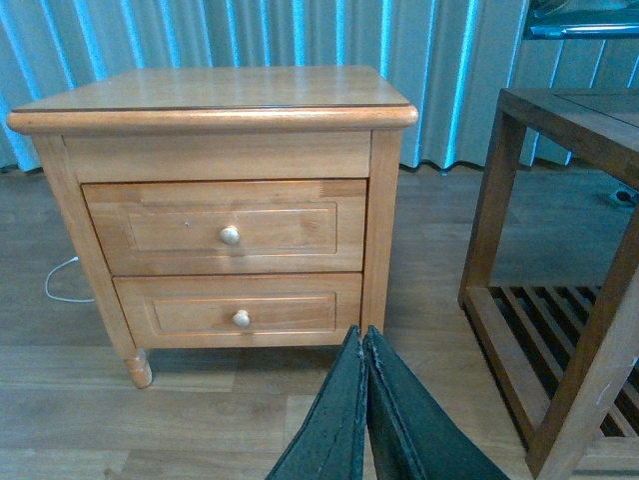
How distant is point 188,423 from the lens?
2.189ft

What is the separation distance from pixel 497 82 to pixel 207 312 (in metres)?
1.423

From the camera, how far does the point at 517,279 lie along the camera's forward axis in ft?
3.399

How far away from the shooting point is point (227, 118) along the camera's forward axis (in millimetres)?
456

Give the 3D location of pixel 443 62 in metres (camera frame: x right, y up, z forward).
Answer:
(0.464, 0.684, 1.483)

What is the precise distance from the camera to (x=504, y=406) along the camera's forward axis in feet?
2.251

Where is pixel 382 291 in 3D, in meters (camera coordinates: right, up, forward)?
(0.096, -0.071, 0.610)

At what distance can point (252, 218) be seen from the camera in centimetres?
54.1

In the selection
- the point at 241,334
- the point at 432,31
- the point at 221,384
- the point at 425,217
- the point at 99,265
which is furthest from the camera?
the point at 432,31

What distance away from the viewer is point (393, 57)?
146.4cm

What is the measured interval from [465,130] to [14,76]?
5.616 feet

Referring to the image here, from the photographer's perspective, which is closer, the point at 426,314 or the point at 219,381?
the point at 219,381

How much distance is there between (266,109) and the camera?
1.502 feet

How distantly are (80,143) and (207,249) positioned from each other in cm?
20.3

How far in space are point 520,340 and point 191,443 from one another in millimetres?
641

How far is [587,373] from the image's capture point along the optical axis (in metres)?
0.458

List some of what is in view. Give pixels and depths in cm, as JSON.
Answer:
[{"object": "dark wooden slatted rack", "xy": [559, 301], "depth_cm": 83.9}]
